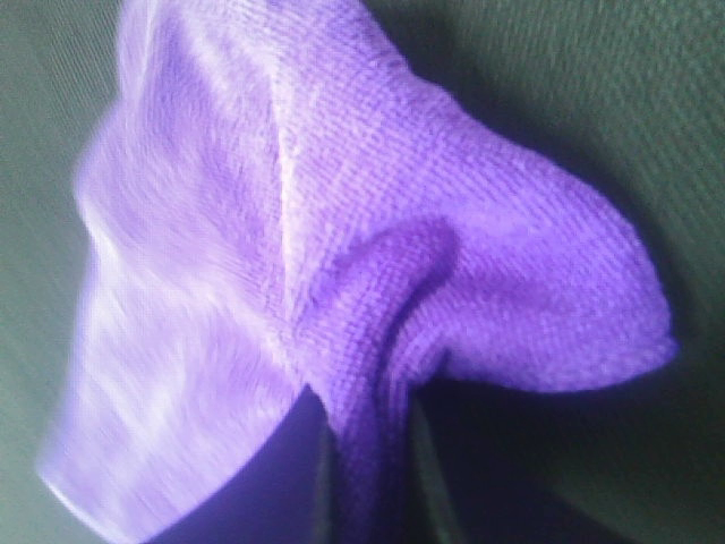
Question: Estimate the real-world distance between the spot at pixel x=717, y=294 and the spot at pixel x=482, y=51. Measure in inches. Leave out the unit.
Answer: 2.0

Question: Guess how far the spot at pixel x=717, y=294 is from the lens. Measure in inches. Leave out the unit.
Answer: 3.2

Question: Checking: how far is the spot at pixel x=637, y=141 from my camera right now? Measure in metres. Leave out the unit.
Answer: 0.082

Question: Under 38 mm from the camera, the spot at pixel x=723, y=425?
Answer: No

